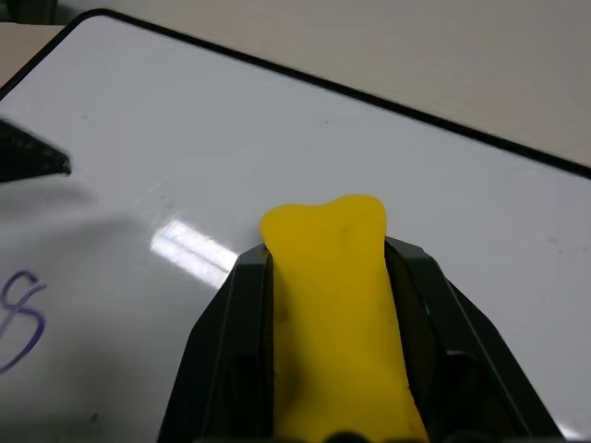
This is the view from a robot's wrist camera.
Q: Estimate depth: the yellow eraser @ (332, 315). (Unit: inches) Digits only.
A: 3.3
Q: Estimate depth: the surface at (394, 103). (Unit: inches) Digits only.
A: 5.6
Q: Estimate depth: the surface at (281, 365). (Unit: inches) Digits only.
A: 3.3
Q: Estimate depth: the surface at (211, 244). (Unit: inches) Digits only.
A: 4.9
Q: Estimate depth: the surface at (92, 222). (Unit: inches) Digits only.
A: 5.2
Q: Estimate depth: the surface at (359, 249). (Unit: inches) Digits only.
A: 3.6
